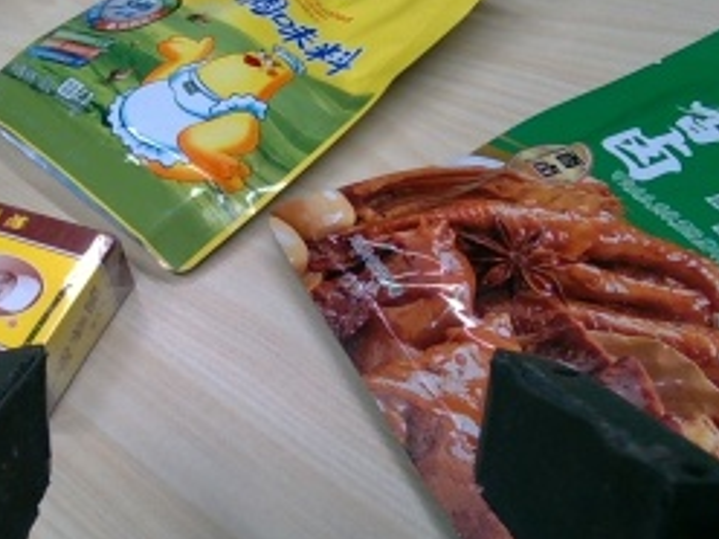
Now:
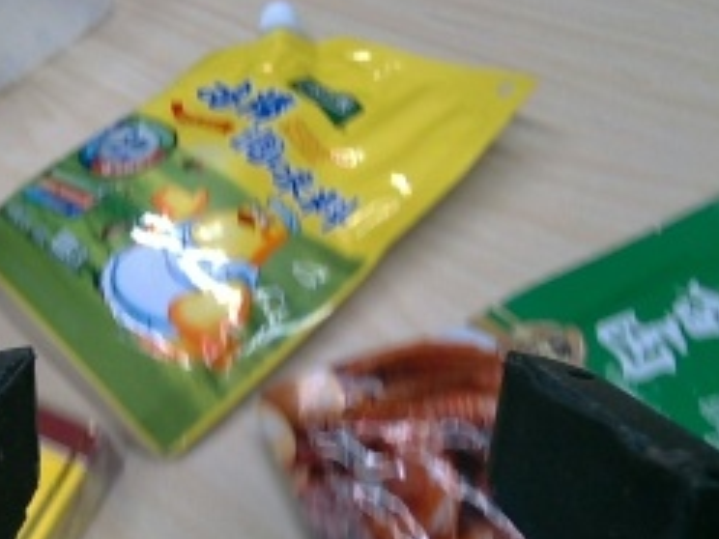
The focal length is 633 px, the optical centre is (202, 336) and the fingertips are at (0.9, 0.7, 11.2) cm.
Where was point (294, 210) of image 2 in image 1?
[299, 55]
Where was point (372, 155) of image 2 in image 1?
[372, 12]
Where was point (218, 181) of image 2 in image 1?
[224, 29]
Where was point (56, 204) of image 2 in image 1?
[61, 57]
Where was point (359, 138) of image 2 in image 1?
out of view
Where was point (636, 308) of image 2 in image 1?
[640, 127]
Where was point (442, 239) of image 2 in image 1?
[440, 83]
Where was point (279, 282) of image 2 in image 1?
[287, 115]
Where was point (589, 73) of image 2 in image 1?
out of view
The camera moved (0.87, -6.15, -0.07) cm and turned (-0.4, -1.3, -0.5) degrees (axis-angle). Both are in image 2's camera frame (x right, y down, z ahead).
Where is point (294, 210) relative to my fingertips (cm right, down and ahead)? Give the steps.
Same point in image 1: (299, 55)
Lens distortion: small
Without the rotation = (299, 55) rotated by (0.4, 1.3, 0.5) degrees = (317, 50)
Shift in y = 50 - 210 = -160 px
Pixels from centre = 50 - 336 = -286 px
Depth = (focal length × move down - pixels from centre × move ahead) / shift = (633 × (-6.15) - (-286) × (-0.07)) / (-160) = (-3892.95 - 20.02) / (-160) = -3912.97 / (-160) = 24.5 cm
Right of the camera = (x - centre x) × depth / focal length = (294 - 202) × 24.5 / 633 = 3.6 cm
Down from the camera = (y - centre y) × depth / focal length = (210 - 336) × 24.5 / 633 = -4.9 cm
From the fingertips = (right, down, depth) - fingertips = (3.6, -4.9, 24.5) - (0.9, 0.7, 11.2) = (2.7, -5.6, 13.3) cm
Is that point where the fingertips would close? no
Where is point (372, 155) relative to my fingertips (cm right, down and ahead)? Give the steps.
Same point in image 1: (372, 12)
Lens distortion: small
Without the rotation = (372, 12) rotated by (0.4, 1.3, 0.5) degrees = (391, 6)
Shift in y = 6 - 155 = -149 px
Pixels from centre = 6 - 336 = -330 px
Depth = (focal length × move down - pixels from centre × move ahead) / shift = (633 × (-6.15) - (-330) × (-0.07)) / (-149) = (-3892.95 - 23.1) / (-149) = -3916.05 / (-149) = 26.3 cm
Right of the camera = (x - centre x) × depth / focal length = (372 - 202) × 26.3 / 633 = 7.1 cm
Down from the camera = (y - centre y) × depth / focal length = (155 - 336) × 26.3 / 633 = -7.5 cm
From the fingertips = (right, down, depth) - fingertips = (7.1, -7.5, 26.3) - (0.9, 0.7, 11.2) = (6.2, -8.2, 15.1) cm
Is that point where the fingertips would close? no
